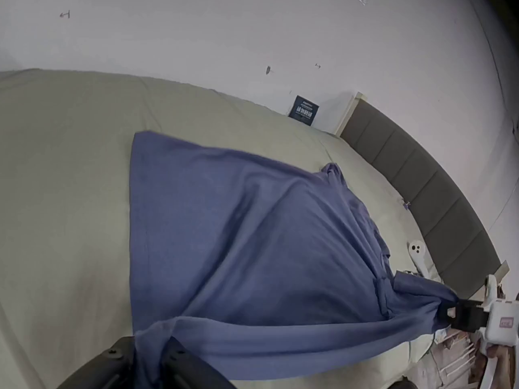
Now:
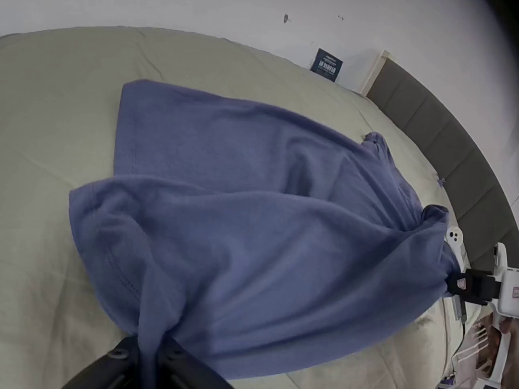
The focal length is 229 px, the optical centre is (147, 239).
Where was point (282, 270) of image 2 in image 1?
[234, 251]
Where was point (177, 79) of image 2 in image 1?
[171, 129]
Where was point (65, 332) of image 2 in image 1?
[101, 273]
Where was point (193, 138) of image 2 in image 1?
[180, 173]
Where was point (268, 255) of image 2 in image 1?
[224, 241]
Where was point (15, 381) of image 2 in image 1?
[63, 302]
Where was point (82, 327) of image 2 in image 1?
[111, 270]
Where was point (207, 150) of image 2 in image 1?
[188, 181]
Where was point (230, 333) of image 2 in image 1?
[200, 282]
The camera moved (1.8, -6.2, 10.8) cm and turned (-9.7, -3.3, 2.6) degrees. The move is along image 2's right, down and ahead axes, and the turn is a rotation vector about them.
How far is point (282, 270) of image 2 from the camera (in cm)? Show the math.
Match in image 1: (234, 251)
Lens distortion: too large to triangulate
Depth by eye: about 16.4 cm
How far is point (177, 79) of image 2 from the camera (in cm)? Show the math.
Match in image 1: (171, 129)
Lens distortion: too large to triangulate
Depth by eye: about 31.0 cm
